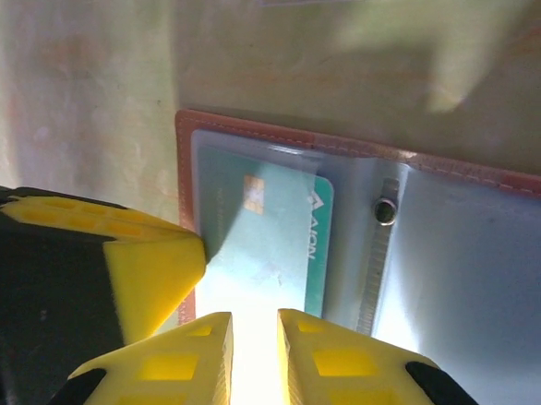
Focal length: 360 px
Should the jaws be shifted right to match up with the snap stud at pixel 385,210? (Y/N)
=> Y.
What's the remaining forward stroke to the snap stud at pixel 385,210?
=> About 0.010 m along the axis.
